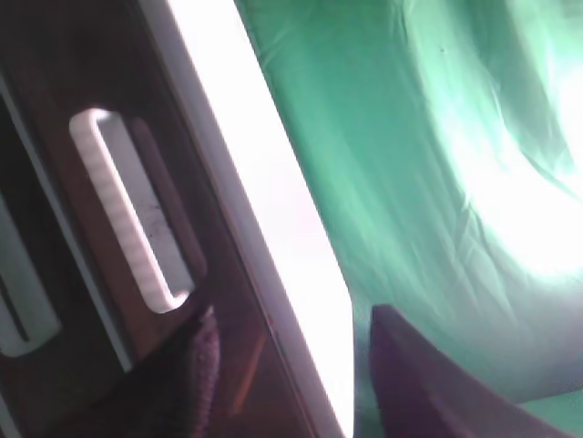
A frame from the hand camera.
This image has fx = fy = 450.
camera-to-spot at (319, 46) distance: 457 mm
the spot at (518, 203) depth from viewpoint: 450 mm
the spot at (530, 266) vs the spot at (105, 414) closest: The spot at (105, 414)
